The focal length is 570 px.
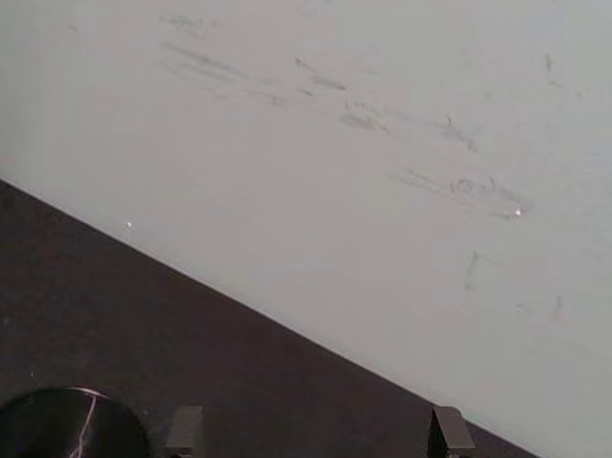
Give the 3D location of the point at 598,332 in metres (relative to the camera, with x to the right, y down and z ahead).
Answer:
(0.198, 0.070, 0.381)

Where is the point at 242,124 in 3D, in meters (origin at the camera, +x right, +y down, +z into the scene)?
(-0.046, -0.075, 0.409)

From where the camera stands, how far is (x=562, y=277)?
0.378 m

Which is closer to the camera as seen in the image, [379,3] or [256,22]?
[379,3]

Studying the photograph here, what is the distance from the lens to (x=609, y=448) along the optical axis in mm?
401

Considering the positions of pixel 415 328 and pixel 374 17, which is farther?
pixel 415 328

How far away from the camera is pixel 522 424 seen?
414mm

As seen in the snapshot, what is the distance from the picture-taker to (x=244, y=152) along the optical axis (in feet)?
1.361

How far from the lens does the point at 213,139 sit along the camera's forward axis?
41.9 cm

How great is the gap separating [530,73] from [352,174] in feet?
0.420

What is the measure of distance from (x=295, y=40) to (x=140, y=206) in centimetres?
18.0

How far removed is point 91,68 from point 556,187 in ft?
1.129

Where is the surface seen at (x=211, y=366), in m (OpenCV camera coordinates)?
(-0.061, 0.090, 0.363)

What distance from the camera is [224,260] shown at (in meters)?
0.444

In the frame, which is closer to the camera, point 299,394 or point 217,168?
point 299,394

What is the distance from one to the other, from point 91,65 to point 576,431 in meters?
0.451

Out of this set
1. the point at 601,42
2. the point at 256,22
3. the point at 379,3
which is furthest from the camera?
the point at 256,22

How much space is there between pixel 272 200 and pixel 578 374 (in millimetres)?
249

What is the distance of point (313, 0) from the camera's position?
37.1cm

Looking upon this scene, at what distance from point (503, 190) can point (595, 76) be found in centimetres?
8.4

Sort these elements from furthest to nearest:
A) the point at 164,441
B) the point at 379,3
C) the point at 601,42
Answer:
the point at 379,3 → the point at 601,42 → the point at 164,441

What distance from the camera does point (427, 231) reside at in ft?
1.292

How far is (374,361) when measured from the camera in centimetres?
43.2
